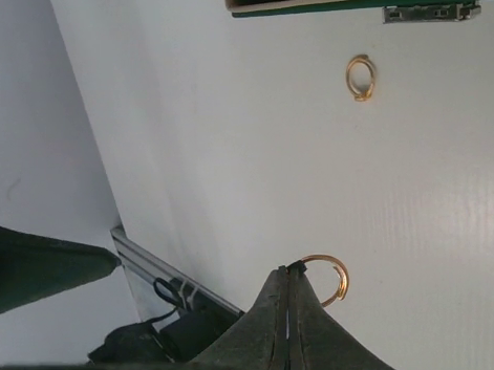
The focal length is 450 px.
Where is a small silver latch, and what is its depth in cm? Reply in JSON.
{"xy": [457, 12], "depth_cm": 15.5}
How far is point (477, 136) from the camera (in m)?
0.226
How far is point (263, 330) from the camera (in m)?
0.093
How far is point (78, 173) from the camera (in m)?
0.707
